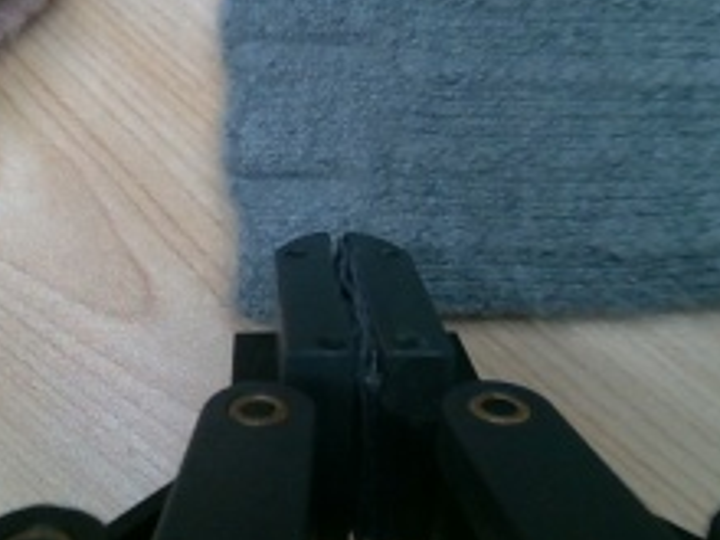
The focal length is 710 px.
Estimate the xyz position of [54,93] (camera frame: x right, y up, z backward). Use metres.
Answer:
(-0.054, 0.031, -0.119)

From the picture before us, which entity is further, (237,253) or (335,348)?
(237,253)

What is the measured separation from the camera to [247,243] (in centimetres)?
11.0

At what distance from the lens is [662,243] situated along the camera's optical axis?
0.120 meters

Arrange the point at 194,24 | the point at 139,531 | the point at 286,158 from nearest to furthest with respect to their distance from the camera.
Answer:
the point at 139,531 < the point at 286,158 < the point at 194,24

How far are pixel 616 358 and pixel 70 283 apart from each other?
93 mm

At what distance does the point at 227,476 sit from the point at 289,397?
0.013 m

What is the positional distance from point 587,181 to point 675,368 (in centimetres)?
3.4

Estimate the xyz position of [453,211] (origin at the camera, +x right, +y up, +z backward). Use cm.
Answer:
(1.2, 0.8, -9.9)

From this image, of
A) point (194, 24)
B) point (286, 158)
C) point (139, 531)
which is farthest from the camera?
point (194, 24)

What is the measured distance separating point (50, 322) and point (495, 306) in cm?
7.4

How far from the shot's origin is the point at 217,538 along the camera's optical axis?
53mm

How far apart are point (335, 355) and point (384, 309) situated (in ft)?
0.033

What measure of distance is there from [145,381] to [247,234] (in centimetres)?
3.2

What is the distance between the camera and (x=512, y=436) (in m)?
0.067

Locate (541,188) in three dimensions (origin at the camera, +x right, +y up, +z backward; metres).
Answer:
(0.029, 0.013, -0.120)

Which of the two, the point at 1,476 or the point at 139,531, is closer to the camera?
the point at 139,531

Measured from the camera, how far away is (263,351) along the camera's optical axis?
3.36 inches

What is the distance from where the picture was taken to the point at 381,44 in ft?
0.324

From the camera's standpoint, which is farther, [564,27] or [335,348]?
[564,27]

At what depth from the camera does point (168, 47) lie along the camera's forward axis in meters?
0.120

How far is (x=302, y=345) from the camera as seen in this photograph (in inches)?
2.97

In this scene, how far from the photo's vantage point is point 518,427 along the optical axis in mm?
69
